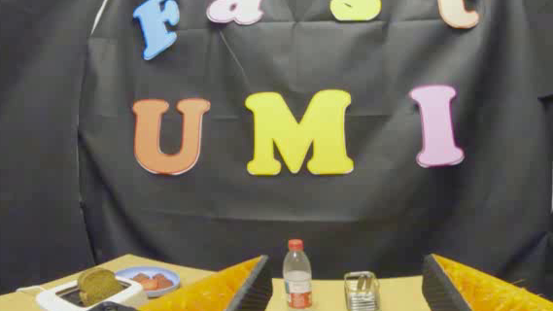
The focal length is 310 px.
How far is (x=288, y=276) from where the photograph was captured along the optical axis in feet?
2.073

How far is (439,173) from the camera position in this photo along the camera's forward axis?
0.931 metres

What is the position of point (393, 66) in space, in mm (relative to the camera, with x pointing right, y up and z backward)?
(392, 350, -978)

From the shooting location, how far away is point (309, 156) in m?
1.040

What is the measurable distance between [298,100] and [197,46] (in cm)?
47.1

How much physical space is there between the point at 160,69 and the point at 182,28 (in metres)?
0.203

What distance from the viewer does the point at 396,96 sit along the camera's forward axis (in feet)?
3.198

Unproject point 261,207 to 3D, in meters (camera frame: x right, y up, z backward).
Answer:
(-0.055, -0.202, -1.056)

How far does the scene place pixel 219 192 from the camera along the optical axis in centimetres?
107.9

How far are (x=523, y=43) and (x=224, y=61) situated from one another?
1.130 meters

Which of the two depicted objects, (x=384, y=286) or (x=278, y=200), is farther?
(x=278, y=200)

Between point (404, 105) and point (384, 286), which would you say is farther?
point (404, 105)

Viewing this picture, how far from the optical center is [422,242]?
37.41 inches

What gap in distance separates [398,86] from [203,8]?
84.7 centimetres

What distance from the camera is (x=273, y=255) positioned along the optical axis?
1031mm

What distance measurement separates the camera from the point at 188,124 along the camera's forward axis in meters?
1.100

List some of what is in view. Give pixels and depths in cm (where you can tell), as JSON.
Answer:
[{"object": "plastic water bottle", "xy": [297, 280]}, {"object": "white toaster", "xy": [64, 301]}, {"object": "small metal can", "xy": [362, 294], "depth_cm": 62.2}, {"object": "blue plate", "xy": [149, 280], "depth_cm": 75.7}]

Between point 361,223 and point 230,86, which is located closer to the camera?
point 361,223
